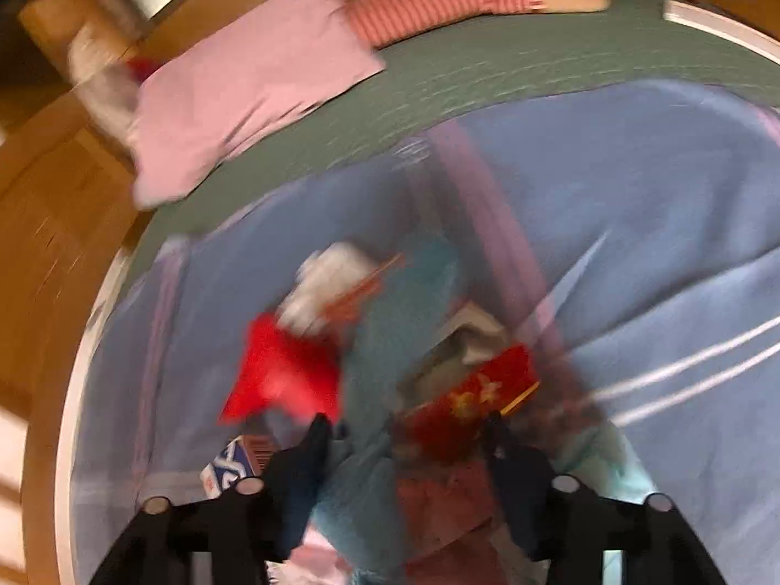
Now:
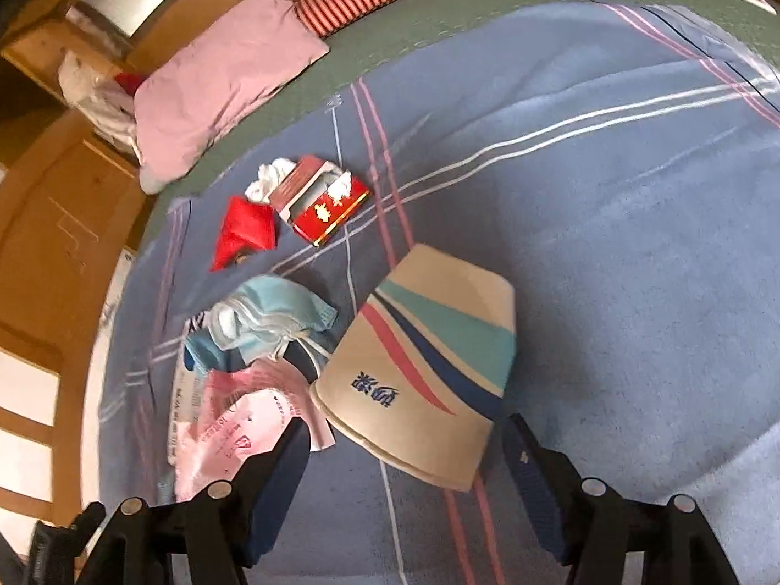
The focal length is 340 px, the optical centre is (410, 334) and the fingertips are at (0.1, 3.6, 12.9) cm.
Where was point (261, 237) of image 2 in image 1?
[311, 401]
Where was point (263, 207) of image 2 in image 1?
[313, 342]
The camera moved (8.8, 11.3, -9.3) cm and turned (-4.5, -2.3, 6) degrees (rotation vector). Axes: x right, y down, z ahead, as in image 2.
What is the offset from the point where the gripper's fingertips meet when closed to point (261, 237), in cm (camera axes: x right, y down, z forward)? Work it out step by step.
Match in image 1: (311, 401)
Lens distortion: too large to triangulate
Estimated depth ≈ 26.3 cm
Right of the camera ≈ -12.8 cm
Down from the camera ≈ -8.4 cm
From the fingertips = (right, down, depth) - fingertips = (-12.8, -8.4, 26.3) - (0.1, 3.6, 12.9) = (-12.9, -12.0, 13.4) cm
Between the fingers? no
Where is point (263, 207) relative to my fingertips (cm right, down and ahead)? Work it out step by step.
Match in image 1: (313, 342)
Lens distortion: too large to triangulate
Estimated depth ≈ 26.7 cm
Right of the camera ≈ -13.0 cm
Down from the camera ≈ -11.4 cm
From the fingertips = (right, down, depth) - fingertips = (-13.0, -11.4, 26.7) - (0.1, 3.6, 12.9) = (-13.1, -15.0, 13.8) cm
Between the fingers? no
